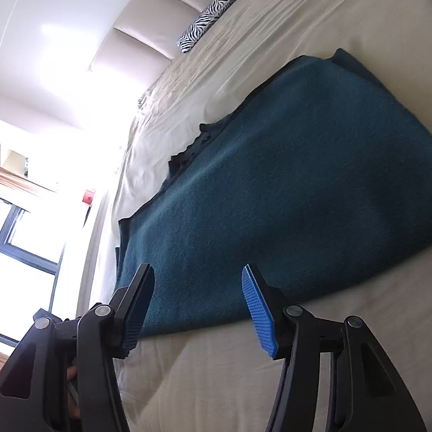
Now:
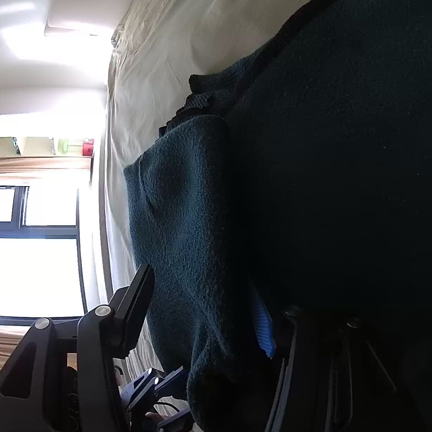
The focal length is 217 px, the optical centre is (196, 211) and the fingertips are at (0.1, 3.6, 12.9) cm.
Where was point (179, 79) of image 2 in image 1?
[193, 130]
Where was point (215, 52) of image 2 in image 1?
[216, 114]
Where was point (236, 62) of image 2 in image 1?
[224, 116]
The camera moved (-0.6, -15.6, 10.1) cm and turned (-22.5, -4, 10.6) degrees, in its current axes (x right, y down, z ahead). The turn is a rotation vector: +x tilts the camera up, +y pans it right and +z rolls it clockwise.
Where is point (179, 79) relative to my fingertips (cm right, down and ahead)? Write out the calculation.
Same point in image 1: (193, 130)
Lens distortion: too large to triangulate
Depth ≈ 23.6 cm
Right of the camera ≈ -2.1 cm
Down from the camera ≈ -16.5 cm
Offset = (right, down, depth) - fingertips = (-2.1, -16.5, 23.6) - (0.1, 3.6, 12.9) = (-2.2, -20.1, 10.7) cm
Between the fingers? no
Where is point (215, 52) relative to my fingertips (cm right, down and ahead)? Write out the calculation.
Same point in image 1: (216, 114)
Lens distortion: too large to triangulate
Depth ≈ 17.0 cm
Right of the camera ≈ 1.9 cm
Down from the camera ≈ -15.5 cm
Offset = (right, down, depth) - fingertips = (1.9, -15.5, 17.0) - (0.1, 3.6, 12.9) = (1.8, -19.1, 4.1) cm
Between the fingers? no
